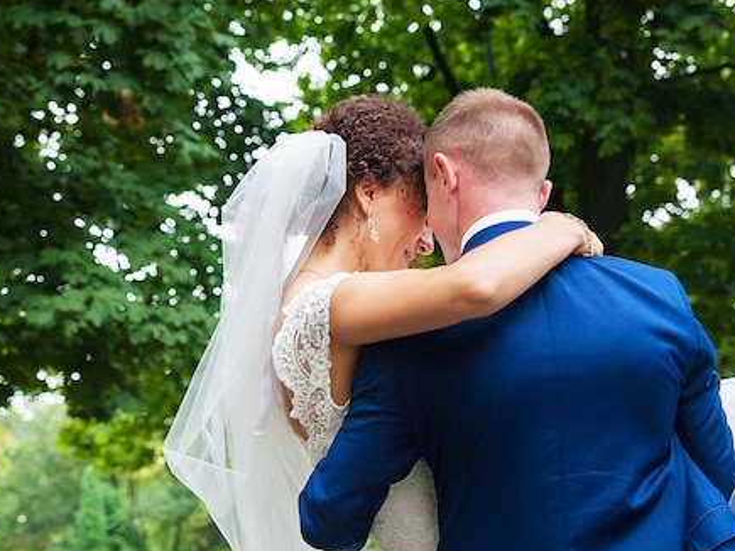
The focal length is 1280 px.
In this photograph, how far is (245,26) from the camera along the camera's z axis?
11.3 meters

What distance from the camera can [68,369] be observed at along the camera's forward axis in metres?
9.72

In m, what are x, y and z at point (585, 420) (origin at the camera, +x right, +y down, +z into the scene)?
(0.42, 0.28, 2.45)

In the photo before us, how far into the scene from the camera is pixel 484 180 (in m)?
2.68

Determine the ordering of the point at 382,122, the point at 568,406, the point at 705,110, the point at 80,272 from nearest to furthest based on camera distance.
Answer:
the point at 568,406 < the point at 382,122 < the point at 80,272 < the point at 705,110

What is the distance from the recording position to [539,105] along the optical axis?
411 inches

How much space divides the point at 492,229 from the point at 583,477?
1.77 ft

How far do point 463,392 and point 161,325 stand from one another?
692cm

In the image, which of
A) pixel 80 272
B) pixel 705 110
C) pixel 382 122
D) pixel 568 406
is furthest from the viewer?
pixel 705 110

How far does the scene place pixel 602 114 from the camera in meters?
10.3

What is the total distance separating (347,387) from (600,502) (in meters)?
0.65

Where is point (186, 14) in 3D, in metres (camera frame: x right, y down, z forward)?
(-1.37, -1.98, 9.67)

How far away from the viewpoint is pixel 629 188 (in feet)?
48.5

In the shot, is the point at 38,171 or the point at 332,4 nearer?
the point at 38,171

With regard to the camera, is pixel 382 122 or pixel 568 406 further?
pixel 382 122

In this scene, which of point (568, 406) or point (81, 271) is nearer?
point (568, 406)

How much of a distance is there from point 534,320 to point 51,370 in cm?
783

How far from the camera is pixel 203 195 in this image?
34.4ft

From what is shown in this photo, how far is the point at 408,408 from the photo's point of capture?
2.57 meters

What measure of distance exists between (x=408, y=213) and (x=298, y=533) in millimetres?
963

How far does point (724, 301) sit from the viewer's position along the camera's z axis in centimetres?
1235

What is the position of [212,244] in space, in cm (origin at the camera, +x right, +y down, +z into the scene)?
(-125, -25, 1025)

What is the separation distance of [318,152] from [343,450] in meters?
0.93
